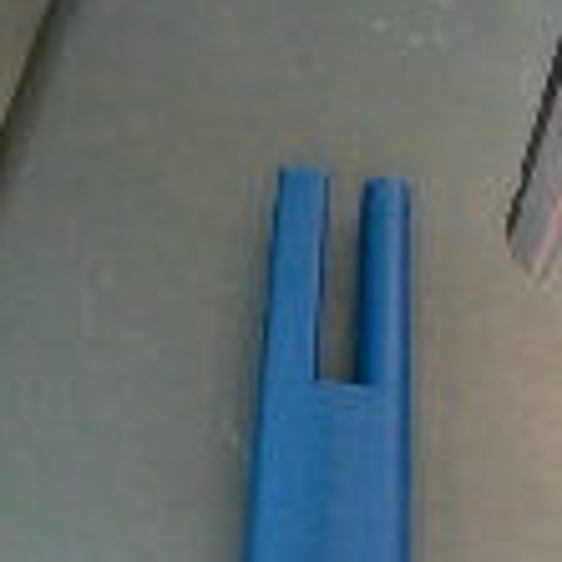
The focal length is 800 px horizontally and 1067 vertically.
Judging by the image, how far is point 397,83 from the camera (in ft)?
0.849

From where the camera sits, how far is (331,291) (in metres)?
0.230

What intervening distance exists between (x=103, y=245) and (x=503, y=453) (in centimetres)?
12.1

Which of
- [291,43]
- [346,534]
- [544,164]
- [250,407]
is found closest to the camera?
[544,164]

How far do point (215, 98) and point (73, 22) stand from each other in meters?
0.056

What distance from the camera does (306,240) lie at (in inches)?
8.60

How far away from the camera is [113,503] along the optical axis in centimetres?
20.8

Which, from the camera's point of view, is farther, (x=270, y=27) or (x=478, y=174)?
(x=270, y=27)

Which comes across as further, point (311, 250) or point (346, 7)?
point (346, 7)

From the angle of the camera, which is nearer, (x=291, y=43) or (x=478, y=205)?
(x=478, y=205)

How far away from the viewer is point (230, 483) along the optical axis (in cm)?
20.9

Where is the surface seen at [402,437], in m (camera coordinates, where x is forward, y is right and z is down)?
(0.199, 0.030, 0.029)

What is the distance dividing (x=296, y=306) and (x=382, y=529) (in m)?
0.049

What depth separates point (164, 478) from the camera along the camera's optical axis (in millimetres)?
210

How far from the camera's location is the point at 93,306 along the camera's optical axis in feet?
0.752

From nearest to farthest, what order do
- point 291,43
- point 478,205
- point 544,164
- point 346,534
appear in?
point 544,164 → point 346,534 → point 478,205 → point 291,43

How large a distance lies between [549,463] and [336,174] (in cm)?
8.8

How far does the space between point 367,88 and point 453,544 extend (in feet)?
0.370

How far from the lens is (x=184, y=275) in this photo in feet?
0.762

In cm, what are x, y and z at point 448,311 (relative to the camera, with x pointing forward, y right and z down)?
(22.7, 4.8, 0.6)

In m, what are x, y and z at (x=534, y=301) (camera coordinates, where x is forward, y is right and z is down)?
(0.227, 0.073, 0.004)

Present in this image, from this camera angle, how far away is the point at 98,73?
262mm

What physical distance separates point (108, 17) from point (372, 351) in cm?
13.3
